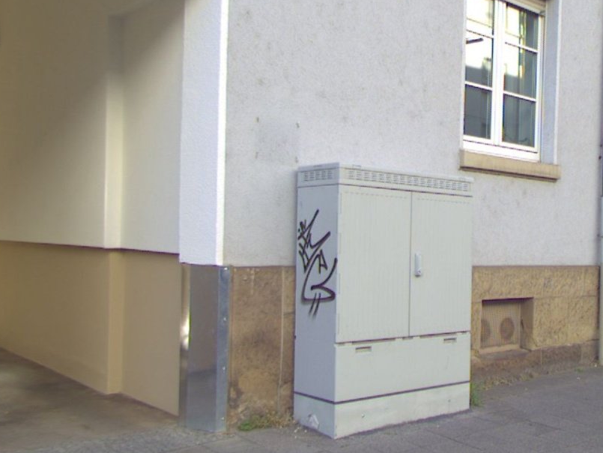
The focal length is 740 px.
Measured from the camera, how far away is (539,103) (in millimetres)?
7612

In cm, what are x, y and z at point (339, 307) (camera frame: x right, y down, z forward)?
(27, 54, 508)

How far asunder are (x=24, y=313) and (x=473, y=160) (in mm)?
5076

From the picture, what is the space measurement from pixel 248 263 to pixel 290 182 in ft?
2.22

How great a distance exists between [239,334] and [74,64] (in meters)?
3.20

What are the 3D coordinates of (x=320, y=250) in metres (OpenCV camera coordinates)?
(0.15, 0.16, 5.36)

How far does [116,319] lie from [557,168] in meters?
4.47

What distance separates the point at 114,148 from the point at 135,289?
1.14 meters

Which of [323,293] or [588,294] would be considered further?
[588,294]

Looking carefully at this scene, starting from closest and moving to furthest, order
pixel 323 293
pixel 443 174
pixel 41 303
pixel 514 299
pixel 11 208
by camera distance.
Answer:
pixel 323 293 < pixel 443 174 < pixel 514 299 < pixel 41 303 < pixel 11 208

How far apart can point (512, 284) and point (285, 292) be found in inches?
104

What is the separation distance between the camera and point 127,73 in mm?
6479

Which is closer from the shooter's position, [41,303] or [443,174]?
[443,174]

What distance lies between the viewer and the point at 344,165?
5142mm

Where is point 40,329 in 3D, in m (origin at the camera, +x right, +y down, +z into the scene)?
(-2.63, 1.02, 7.99)

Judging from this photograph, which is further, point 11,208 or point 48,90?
point 11,208

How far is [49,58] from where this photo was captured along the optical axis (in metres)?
7.64

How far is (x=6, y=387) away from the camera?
6.66 m

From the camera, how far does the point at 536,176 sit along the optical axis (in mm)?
7287

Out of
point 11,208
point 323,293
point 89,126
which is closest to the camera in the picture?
point 323,293

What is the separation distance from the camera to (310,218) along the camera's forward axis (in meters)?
5.45

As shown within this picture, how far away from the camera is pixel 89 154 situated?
6773mm

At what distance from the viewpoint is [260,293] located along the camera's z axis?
5390 millimetres
